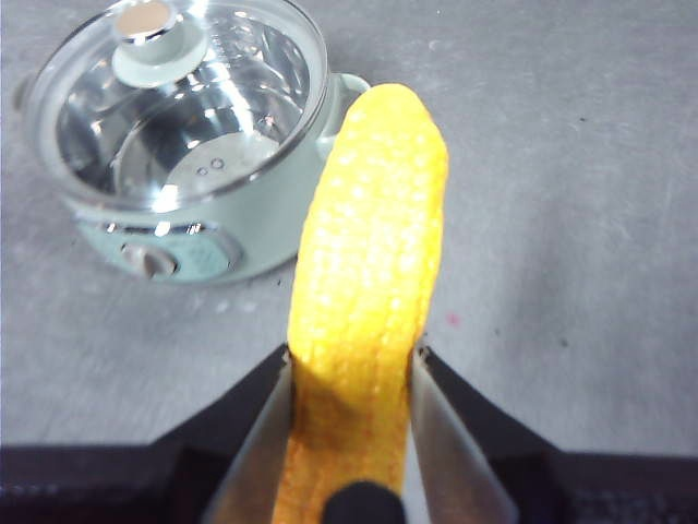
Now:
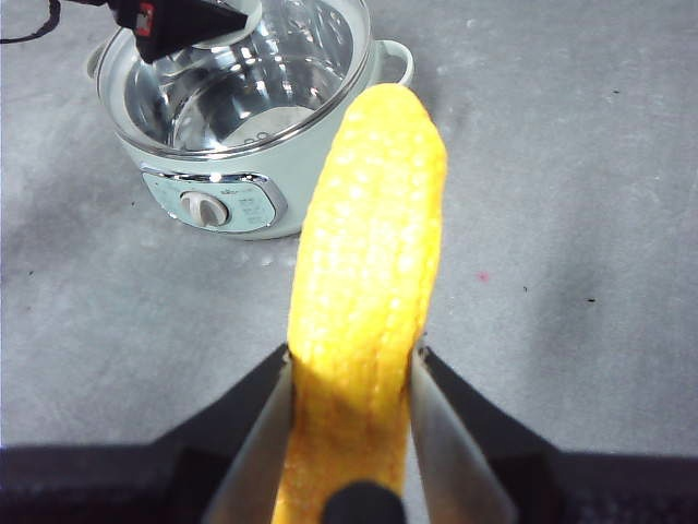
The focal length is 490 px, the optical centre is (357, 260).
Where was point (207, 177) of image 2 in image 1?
[152, 229]
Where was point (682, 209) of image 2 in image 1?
[651, 244]
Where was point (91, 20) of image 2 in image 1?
[22, 34]
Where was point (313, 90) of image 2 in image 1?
[269, 119]
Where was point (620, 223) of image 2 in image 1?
[590, 260]
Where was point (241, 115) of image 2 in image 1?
[188, 144]
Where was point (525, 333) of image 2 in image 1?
[498, 382]
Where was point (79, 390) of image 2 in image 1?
hidden
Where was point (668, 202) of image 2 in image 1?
[637, 237]
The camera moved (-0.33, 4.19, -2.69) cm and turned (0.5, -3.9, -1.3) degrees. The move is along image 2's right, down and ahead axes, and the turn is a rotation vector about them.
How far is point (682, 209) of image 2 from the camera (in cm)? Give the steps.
Same point in image 1: (651, 244)
Lens distortion: small
Without the rotation = (651, 244) rotated by (-0.5, 3.9, 1.3) degrees = (699, 255)
Disparity in y = 255 - 209 = 46 px
Pixels from centre = 255 - 260 = -5 px
Depth = (focal length * move down - pixels from centre * move ahead) / disparity = (490 * 4.19 - (-5) * (-2.69)) / 46 = (2053.1 - 13.45) / 46 = 2039.65 / 46 = 44.3 cm
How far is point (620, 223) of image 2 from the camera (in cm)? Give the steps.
Same point in image 1: (590, 260)
Lens distortion: small
Without the rotation = (590, 260) rotated by (-0.5, 3.9, 1.3) degrees = (632, 270)
Disparity in y = 270 - 223 = 47 px
Pixels from centre = 270 - 260 = 10 px
Depth = (focal length * move down - pixels from centre * move ahead) / disparity = (490 * 4.19 - 10 * (-2.69)) / 47 = (2053.1 - (-26.9)) / 47 = 2080 / 47 = 44.3 cm
